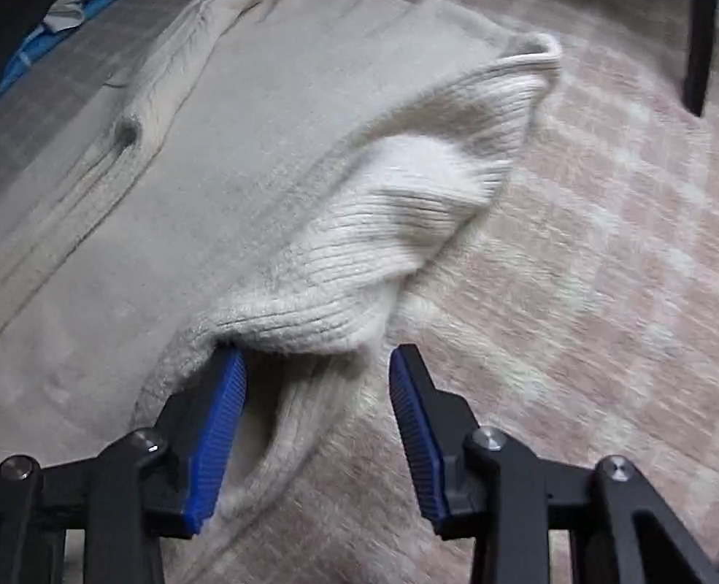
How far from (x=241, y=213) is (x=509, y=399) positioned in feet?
0.428

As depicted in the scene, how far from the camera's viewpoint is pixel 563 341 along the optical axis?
139 millimetres

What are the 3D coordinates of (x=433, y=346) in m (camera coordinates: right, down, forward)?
(0.024, 0.018, 0.147)

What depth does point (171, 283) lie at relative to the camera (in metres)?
0.176

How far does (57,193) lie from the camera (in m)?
0.219

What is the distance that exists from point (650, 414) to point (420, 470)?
0.090 m

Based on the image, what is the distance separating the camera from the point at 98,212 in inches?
8.03

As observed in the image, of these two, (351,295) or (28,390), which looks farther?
(28,390)

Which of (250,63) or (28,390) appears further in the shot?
(250,63)

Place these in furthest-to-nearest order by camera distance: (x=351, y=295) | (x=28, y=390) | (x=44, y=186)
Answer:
(x=44, y=186) → (x=28, y=390) → (x=351, y=295)

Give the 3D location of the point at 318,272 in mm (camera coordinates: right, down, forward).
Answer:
(-11, -5, 122)

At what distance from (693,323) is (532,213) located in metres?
0.077

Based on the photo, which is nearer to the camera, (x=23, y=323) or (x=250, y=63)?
(x=23, y=323)

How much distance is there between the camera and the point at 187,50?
0.241 m

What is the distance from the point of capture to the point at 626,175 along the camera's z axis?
0.163 meters

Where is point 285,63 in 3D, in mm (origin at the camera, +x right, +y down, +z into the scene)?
(-42, -133, 236)

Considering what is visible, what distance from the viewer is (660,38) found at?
0.658ft

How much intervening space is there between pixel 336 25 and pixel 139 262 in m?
0.188

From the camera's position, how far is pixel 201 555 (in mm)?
125

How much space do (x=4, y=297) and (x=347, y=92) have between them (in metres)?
0.219

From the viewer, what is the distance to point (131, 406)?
5.99 inches

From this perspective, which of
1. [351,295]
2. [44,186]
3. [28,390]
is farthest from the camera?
[44,186]

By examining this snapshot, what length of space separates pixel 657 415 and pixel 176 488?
139mm
